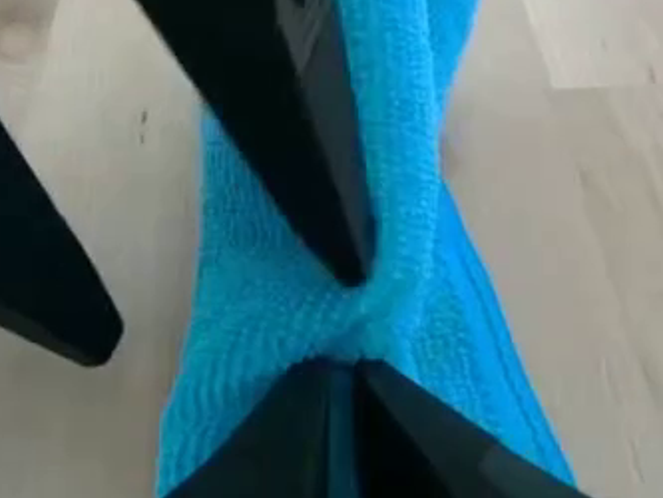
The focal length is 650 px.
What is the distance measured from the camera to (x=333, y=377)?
10.1cm

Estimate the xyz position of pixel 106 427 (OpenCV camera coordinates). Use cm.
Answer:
(-4.3, 3.4, 11.8)

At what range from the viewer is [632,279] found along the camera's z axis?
13.1 cm

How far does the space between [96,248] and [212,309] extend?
0.047m

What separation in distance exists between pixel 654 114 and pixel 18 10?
17.9 centimetres

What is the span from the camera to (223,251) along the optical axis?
115 mm

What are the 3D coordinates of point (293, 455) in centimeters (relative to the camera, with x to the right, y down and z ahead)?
(-0.4, 2.3, 7.0)

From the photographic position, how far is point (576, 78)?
0.164 meters

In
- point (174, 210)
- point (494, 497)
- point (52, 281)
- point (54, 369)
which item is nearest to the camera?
point (494, 497)

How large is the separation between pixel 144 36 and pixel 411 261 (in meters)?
0.118

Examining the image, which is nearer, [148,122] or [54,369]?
[54,369]

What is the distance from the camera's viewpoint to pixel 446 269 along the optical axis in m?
0.130

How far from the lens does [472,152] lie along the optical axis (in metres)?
0.153

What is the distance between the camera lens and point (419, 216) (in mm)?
108

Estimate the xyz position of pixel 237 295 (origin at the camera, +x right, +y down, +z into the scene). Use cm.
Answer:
(-1.6, 0.8, 11.0)

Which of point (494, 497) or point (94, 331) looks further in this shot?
point (94, 331)

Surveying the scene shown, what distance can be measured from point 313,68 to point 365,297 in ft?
0.133

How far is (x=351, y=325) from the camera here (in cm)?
10.5

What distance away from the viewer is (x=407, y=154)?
0.105 meters

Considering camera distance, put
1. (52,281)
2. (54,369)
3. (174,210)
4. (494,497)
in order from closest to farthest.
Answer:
(494,497)
(52,281)
(54,369)
(174,210)

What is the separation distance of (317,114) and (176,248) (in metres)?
0.070

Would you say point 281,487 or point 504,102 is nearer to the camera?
point 281,487

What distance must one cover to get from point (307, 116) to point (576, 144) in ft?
0.308
